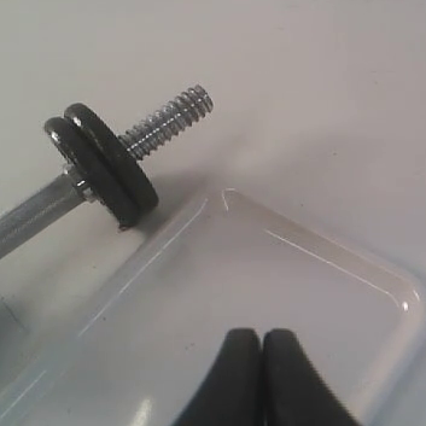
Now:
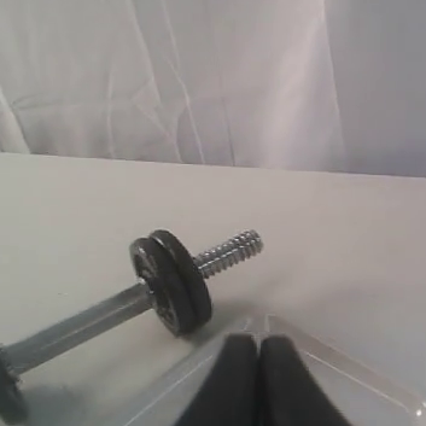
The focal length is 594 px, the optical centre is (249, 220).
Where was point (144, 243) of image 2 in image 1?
[57, 125]
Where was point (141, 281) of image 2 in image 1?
[65, 172]
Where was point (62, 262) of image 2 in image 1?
out of view
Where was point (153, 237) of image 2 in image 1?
[70, 115]
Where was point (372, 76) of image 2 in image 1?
out of view
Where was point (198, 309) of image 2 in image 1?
[137, 198]
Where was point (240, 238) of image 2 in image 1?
[183, 98]
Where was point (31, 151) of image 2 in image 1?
out of view
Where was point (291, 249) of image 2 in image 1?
[255, 95]
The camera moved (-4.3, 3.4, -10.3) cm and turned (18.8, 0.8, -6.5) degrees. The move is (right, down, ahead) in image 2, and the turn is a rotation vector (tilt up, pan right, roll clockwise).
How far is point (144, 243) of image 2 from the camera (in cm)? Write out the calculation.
In image 1: (57, 125)
Lens distortion: small
With the camera's turn undone = (57, 125) rotated by (-18.8, -0.8, 6.5) degrees = (49, 299)
Parallax in x = 49 - 144 = -95 px
Pixels from centre = 49 - 249 = -200 px
Depth = (focal length * move right - pixels from centre * move ahead) / parallax = (594 * (-4.3) - (-200) * (-10.3)) / (-95) = (-2554.2 - 2060) / (-95) = -4614.2 / (-95) = 48.6 cm
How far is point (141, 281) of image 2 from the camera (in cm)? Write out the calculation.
In image 1: (65, 172)
Lens distortion: small
With the camera's turn undone = (65, 172) rotated by (-18.8, -0.8, 6.5) degrees = (47, 348)
Parallax in x = 47 - 141 = -94 px
Pixels from centre = 47 - 249 = -202 px
Depth = (focal length * move right - pixels from centre * move ahead) / parallax = (594 * (-4.3) - (-202) * (-10.3)) / (-94) = (-2554.2 - 2080.6) / (-94) = -4634.8 / (-94) = 49.3 cm
